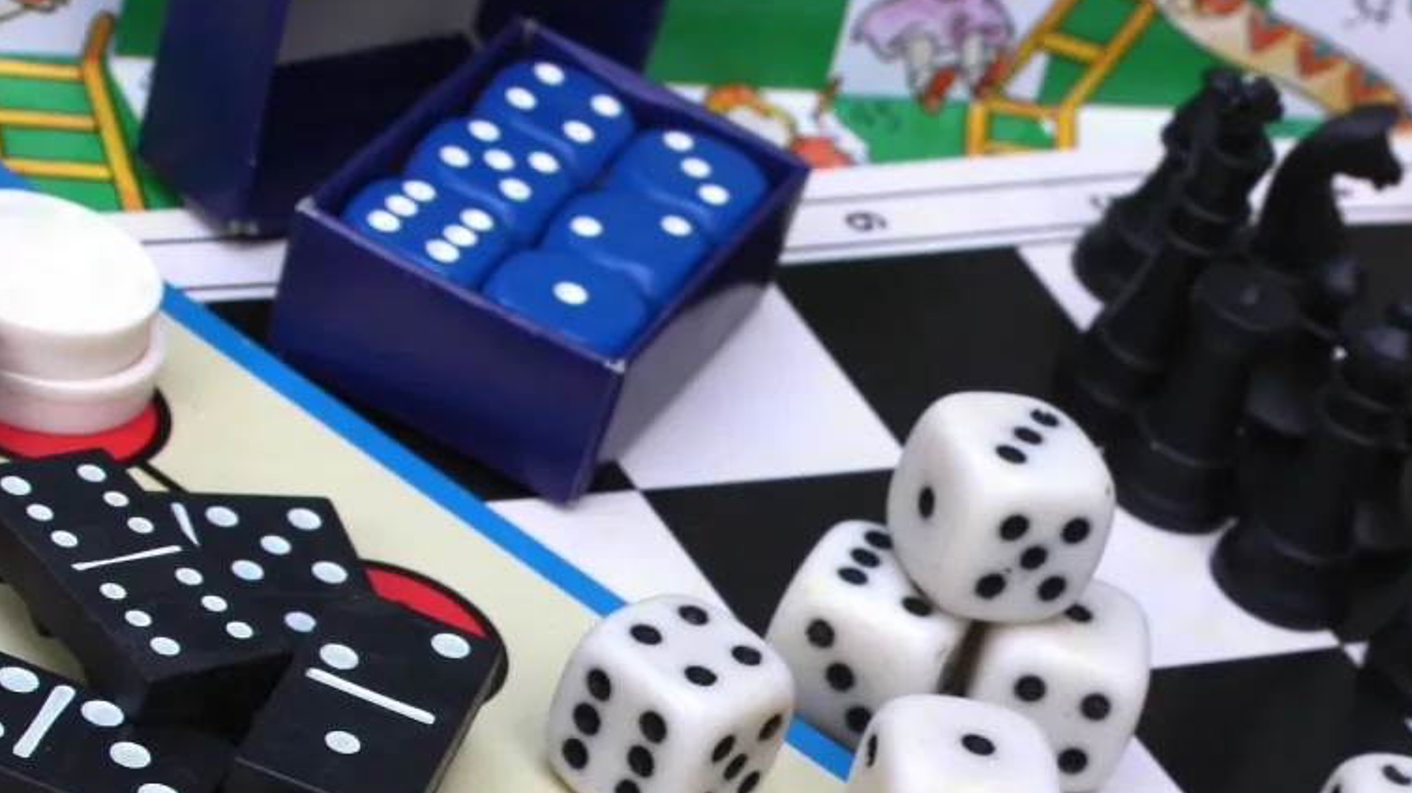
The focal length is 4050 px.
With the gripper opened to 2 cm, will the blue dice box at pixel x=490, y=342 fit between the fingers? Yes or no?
no
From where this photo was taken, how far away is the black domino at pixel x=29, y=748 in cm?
35.7 cm
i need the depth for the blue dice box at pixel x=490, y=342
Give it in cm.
41.9 cm
